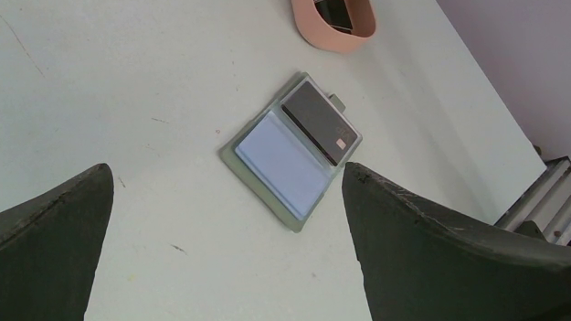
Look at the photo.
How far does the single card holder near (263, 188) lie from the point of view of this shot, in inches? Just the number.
14.6
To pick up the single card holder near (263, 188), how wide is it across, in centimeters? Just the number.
10.4
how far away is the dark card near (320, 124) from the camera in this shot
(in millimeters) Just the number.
423
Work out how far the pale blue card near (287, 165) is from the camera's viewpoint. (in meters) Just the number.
0.388
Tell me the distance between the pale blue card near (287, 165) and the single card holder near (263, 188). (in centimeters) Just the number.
3.7
